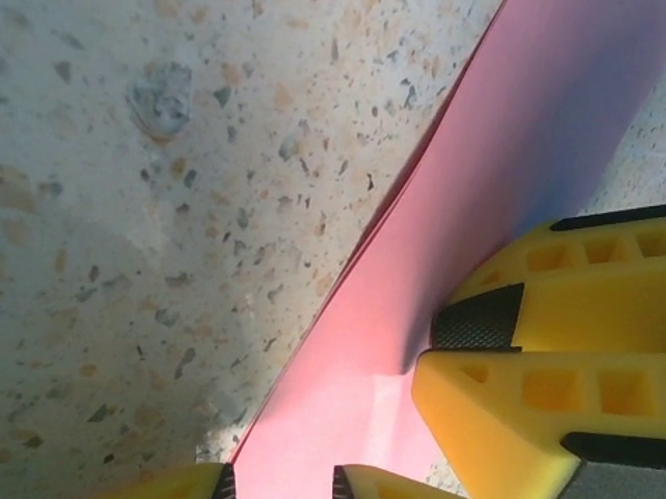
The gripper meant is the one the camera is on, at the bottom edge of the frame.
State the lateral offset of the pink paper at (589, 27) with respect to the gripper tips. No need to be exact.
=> 3 inches to the right
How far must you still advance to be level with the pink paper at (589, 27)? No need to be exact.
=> 3 inches
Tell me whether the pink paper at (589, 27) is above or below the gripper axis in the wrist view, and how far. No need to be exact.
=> 3 inches up
